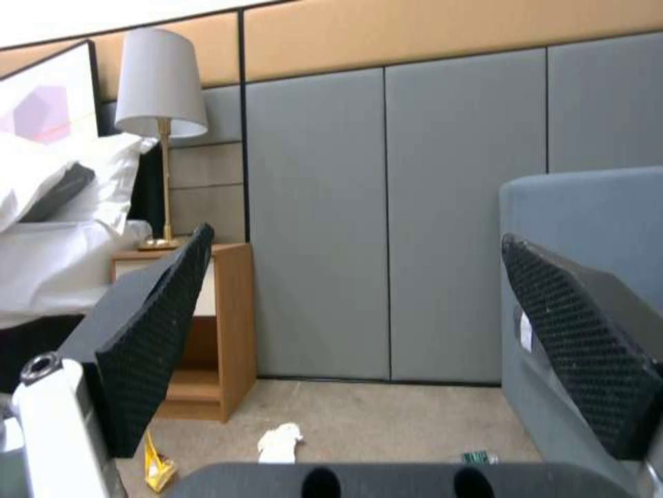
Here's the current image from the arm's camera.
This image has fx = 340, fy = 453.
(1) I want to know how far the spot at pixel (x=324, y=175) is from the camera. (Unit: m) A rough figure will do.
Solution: 1.30m
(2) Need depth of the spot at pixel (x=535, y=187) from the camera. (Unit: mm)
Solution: 1027mm
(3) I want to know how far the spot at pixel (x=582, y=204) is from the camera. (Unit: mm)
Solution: 991mm
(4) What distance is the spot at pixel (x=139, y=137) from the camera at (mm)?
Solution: 1344mm
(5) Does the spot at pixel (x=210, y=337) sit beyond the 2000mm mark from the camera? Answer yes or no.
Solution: no
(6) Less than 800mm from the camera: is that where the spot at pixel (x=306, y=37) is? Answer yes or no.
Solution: no
